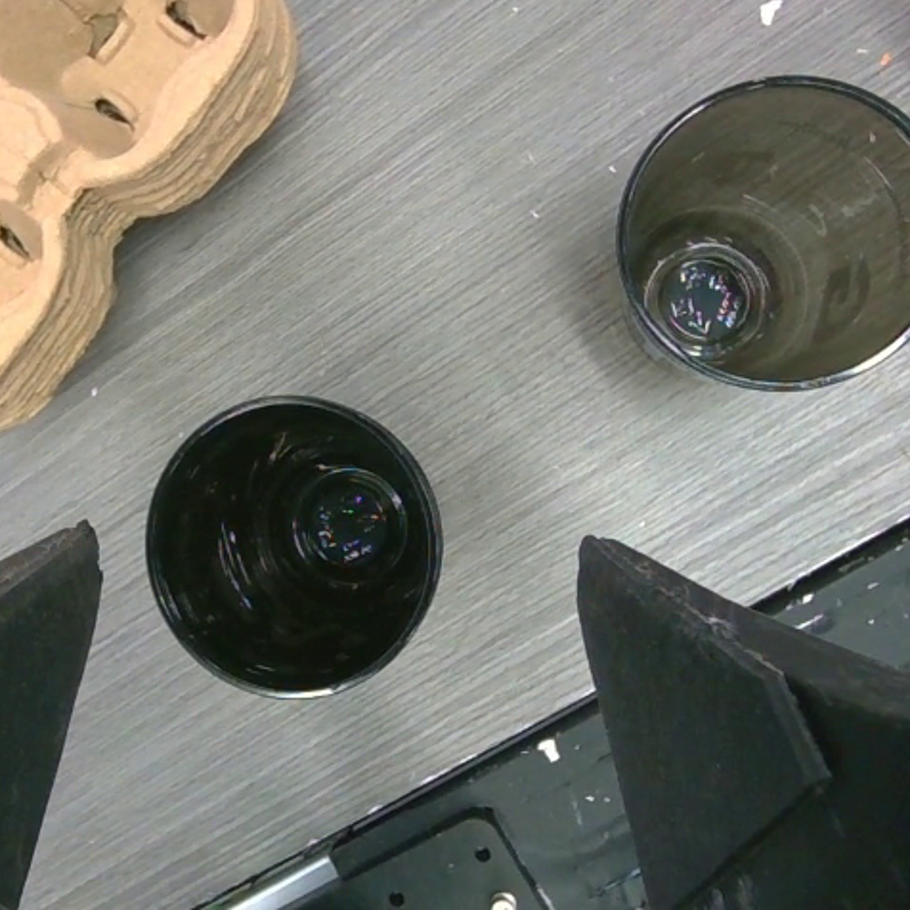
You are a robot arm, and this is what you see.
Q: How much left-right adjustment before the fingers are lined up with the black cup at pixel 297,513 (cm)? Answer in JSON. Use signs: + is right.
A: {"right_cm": -1.8}
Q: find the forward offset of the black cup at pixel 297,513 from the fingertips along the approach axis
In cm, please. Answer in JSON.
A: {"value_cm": 11.4}
